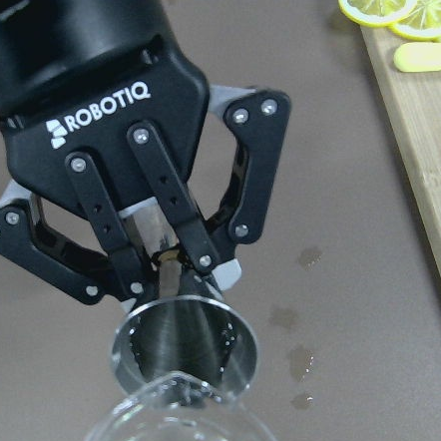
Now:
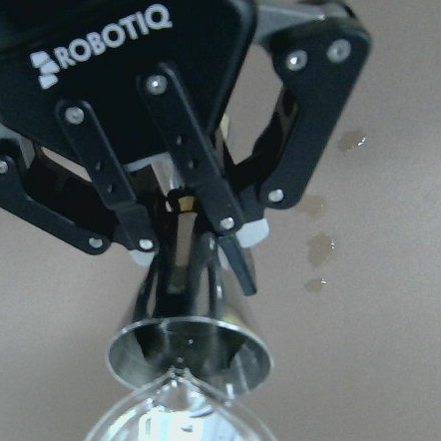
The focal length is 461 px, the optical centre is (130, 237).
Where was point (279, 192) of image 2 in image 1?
[244, 227]
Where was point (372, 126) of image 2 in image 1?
[325, 244]
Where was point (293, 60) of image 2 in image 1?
[238, 116]
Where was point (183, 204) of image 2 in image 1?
[164, 256]
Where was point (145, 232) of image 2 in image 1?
[135, 275]
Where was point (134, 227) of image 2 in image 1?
[126, 271]
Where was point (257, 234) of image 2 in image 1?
[232, 276]
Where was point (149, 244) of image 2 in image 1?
[139, 289]
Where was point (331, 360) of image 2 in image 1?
out of view
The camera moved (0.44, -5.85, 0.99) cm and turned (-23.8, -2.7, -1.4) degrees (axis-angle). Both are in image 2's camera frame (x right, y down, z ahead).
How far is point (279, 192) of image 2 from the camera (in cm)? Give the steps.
In image 1: (244, 227)
Lens distortion: small
Without the rotation = (244, 227) rotated by (23.8, 2.7, 1.4) degrees = (283, 24)
Disparity in y = 24 - 192 = -168 px
Pixels from centre = 24 - 237 = -213 px
Depth = (focal length × move down - pixels from centre × move ahead) / disparity = (461 × (-5.85) - (-213) × 0.99) / (-168) = (-2696.85 - (-210.87)) / (-168) = -2485.98 / (-168) = 14.8 cm
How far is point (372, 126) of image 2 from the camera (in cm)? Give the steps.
In image 1: (325, 244)
Lens distortion: small
Without the rotation = (325, 244) rotated by (23.8, 2.7, 1.4) degrees = (372, 46)
Disparity in y = 46 - 126 = -80 px
Pixels from centre = 46 - 237 = -191 px
Depth = (focal length × move down - pixels from centre × move ahead) / disparity = (461 × (-5.85) - (-191) × 0.99) / (-80) = (-2696.85 - (-189.09)) / (-80) = -2507.76 / (-80) = 31.3 cm
